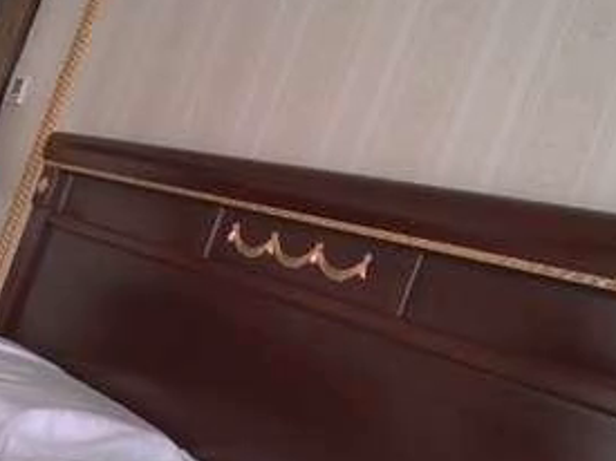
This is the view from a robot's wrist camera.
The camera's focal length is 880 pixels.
[request] Tell which is farther away: the headboard at pixel (424, 354) or point (23, 372). Tell me briefly.
[reply] point (23, 372)
[request] Is point (5, 280) farther from the camera than point (437, 459), or is it the other way around? Tell me briefly.
[reply] That's point (5, 280).
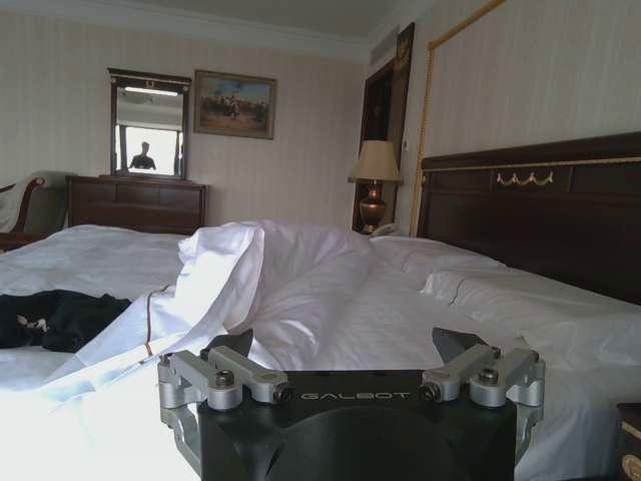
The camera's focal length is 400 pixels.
[request] Tell which is farther away: the clothes at pixel (60, 318) or point (371, 29). Tell me briefly.
[reply] point (371, 29)
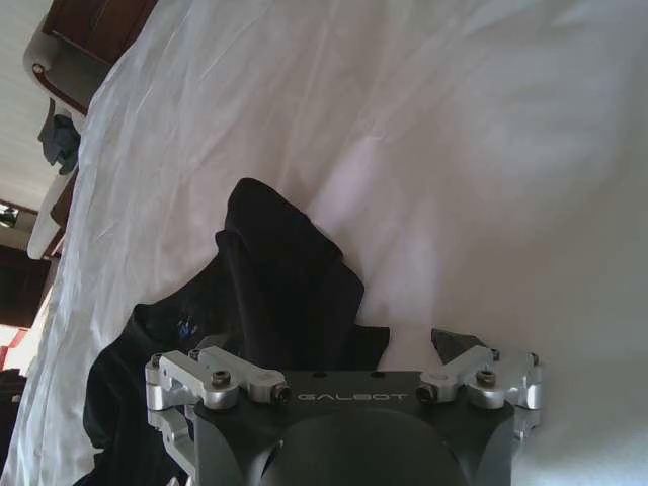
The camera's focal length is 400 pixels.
[request] Tell which is farther away: point (15, 290) or the shirt at pixel (278, 269). Tell me briefly.
[reply] point (15, 290)
